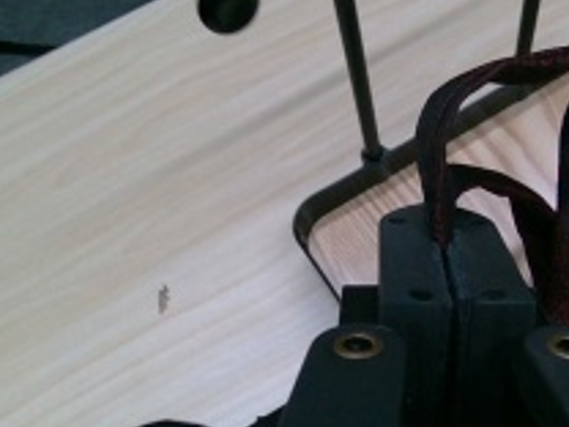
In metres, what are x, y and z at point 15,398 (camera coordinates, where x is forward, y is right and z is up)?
(0.315, -0.131, -0.092)

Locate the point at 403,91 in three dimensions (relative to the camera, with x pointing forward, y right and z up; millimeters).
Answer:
(347, 70, 71)

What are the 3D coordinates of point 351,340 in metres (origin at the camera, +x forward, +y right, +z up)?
(0.078, 0.009, -0.017)

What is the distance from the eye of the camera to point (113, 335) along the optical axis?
1.040 ft

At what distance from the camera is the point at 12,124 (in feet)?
1.371

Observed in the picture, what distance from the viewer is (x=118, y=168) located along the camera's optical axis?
375mm

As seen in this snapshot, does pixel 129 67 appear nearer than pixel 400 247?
No

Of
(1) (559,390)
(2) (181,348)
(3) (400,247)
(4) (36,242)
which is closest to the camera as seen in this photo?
(1) (559,390)

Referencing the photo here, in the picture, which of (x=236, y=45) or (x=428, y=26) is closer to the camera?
(x=428, y=26)

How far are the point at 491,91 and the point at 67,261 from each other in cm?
24.6

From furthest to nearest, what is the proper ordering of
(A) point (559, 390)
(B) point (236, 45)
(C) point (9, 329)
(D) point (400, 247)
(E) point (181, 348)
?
(B) point (236, 45), (C) point (9, 329), (E) point (181, 348), (D) point (400, 247), (A) point (559, 390)

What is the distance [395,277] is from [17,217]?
1.085 ft

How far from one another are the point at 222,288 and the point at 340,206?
0.242ft

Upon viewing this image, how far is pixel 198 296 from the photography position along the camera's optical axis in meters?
0.315

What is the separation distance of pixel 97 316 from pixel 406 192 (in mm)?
172

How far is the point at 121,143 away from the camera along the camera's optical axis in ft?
1.262

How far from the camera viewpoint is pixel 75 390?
30.7cm

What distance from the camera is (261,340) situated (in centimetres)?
29.3

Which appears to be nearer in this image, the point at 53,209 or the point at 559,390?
the point at 559,390

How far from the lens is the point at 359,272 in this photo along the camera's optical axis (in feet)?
0.938

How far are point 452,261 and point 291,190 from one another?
0.240 m

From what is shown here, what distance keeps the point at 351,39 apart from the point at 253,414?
16.9cm

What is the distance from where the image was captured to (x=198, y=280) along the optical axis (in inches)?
12.60
